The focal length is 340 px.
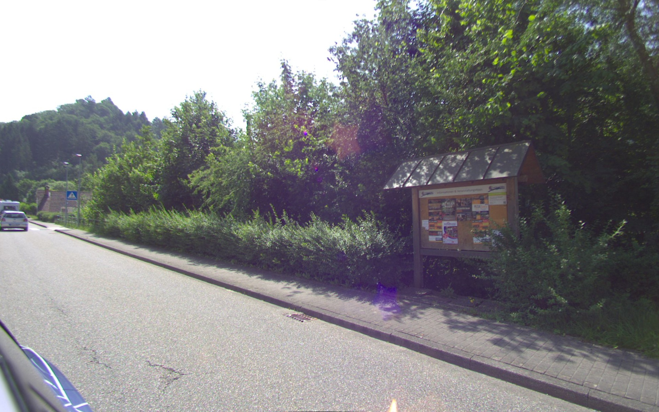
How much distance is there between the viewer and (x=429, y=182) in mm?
6317

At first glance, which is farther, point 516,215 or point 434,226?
point 434,226

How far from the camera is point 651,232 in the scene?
264 inches

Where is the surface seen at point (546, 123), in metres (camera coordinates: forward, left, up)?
(6.36, -4.12, 1.47)

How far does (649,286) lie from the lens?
5283 mm

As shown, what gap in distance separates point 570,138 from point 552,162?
6.05ft

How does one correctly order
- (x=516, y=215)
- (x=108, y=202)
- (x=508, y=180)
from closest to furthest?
(x=508, y=180), (x=516, y=215), (x=108, y=202)

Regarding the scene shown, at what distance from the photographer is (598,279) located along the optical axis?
4378 millimetres

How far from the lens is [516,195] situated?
577 centimetres

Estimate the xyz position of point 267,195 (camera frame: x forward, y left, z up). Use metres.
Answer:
(11.63, 1.94, 0.30)

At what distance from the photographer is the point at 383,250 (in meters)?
6.71

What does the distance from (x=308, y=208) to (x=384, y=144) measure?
278cm

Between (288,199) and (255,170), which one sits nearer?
(255,170)

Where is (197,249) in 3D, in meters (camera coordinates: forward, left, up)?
(11.50, 4.27, -1.47)

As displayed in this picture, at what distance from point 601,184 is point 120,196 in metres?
26.0

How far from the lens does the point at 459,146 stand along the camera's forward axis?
294 inches

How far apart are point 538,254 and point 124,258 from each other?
13.1m

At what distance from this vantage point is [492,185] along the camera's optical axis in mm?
5980

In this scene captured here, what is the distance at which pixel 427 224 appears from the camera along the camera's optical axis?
689 centimetres

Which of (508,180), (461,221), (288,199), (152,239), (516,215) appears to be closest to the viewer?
(508,180)

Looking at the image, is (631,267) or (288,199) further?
(288,199)

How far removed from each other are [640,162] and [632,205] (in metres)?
1.03

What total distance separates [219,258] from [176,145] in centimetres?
1265
